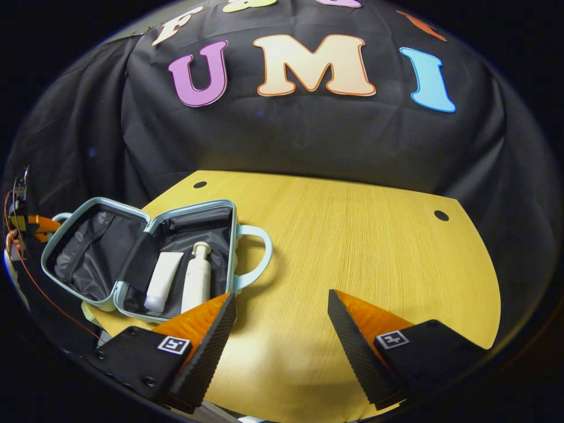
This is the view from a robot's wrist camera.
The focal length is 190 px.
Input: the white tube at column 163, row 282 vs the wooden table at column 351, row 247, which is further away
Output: wooden table
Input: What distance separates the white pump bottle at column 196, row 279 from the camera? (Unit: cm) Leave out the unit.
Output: 29.9
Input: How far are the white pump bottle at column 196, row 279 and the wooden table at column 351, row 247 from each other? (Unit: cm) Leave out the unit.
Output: 33.2
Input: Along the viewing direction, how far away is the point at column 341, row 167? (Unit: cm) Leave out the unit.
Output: 61.6
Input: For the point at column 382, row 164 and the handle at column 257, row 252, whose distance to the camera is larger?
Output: point at column 382, row 164
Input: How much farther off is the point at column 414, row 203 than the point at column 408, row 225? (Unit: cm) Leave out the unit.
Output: 8.3
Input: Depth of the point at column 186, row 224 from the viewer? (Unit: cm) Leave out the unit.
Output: 44.0
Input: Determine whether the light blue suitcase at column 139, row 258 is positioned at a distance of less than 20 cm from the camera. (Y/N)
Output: N.
